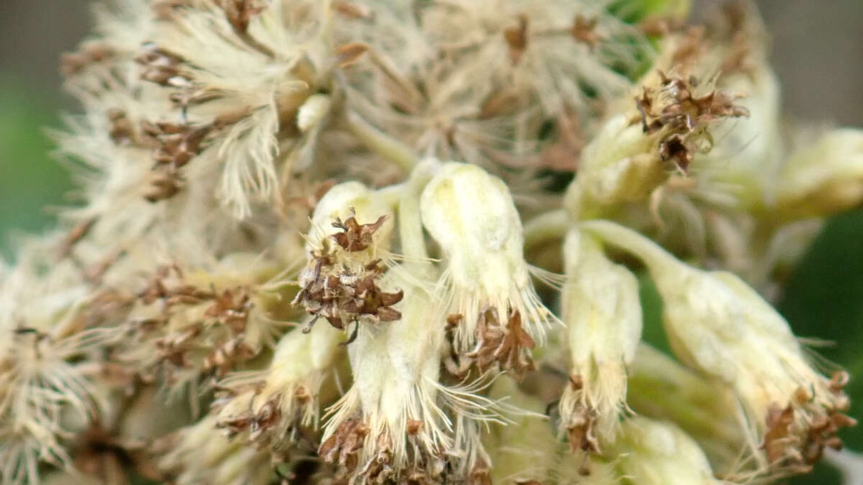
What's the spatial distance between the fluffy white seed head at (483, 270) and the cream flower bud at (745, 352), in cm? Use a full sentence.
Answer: Going straight from the fluffy white seed head at (483, 270) to the cream flower bud at (745, 352) covers 1.2 cm.
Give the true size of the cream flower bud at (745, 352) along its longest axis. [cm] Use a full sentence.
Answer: The maximum extent of the cream flower bud at (745, 352) is roughly 1.4 cm.
